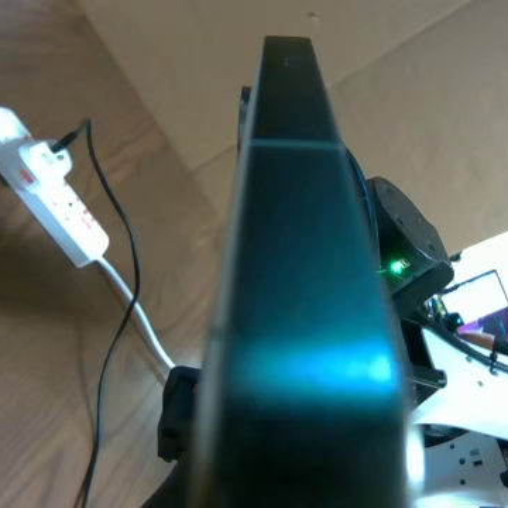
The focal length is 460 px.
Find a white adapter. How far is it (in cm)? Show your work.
Location: (33, 168)
Endpoints: (21, 200), (70, 159)
Size in pixels = sqrt((70 - 21)^2 + (200 - 159)^2) = 64 px
Actual size: about 7.2 cm
Depth = focal length * actual size / size in pixels = 460 * 7.2 / 64 = 51.8 cm
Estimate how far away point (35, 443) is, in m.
0.420
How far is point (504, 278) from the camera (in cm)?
346.0
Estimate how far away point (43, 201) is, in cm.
52.5
